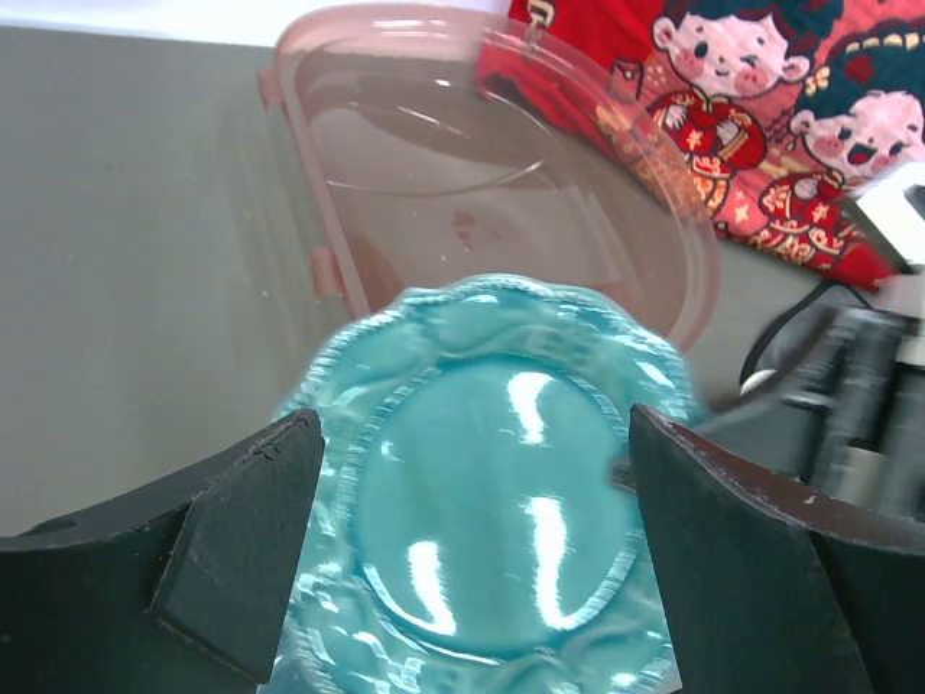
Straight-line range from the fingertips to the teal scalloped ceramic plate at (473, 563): 4.7 in.
